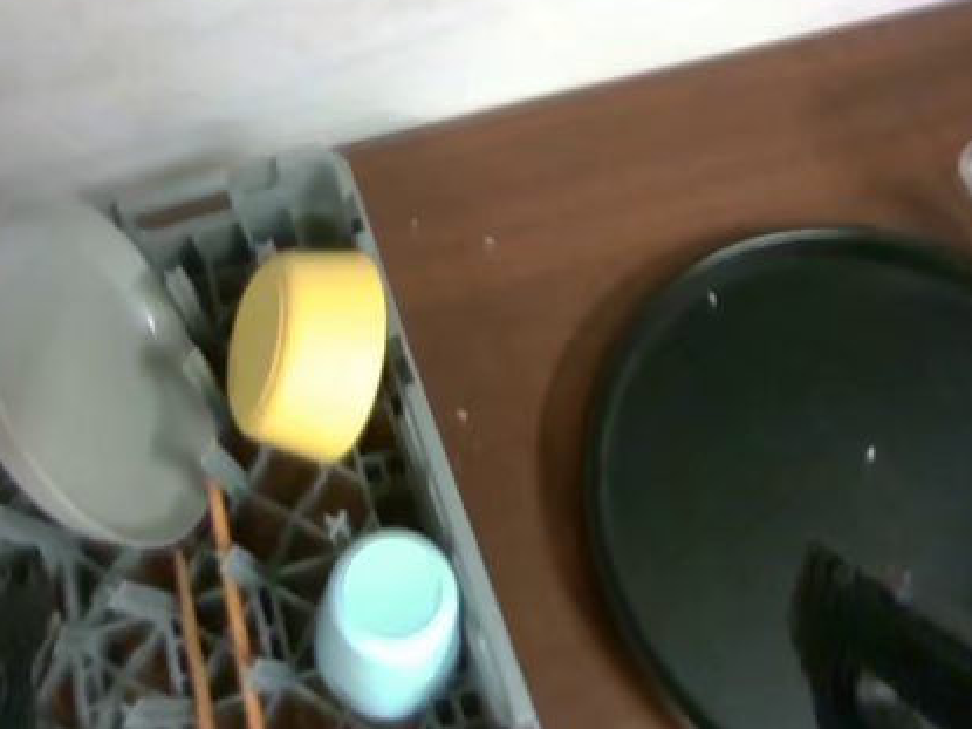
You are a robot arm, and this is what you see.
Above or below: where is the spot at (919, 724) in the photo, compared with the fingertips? In the photo, the spot at (919, 724) is below the fingertips.
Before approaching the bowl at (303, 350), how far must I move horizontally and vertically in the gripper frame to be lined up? The in-plane displacement from the gripper axis to the bowl at (303, 350) amounts to 6.0 cm to the left and 10.5 cm down.
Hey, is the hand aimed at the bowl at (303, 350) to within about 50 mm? no
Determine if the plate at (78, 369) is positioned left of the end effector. yes
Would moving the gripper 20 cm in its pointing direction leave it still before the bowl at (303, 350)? yes
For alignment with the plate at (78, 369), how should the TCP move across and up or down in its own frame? Move 17.8 cm to the left and 12.3 cm down.
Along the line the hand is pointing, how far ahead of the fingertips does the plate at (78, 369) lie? 26.2 cm in the pointing direction.
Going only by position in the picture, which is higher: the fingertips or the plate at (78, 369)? The plate at (78, 369) is higher in the picture.
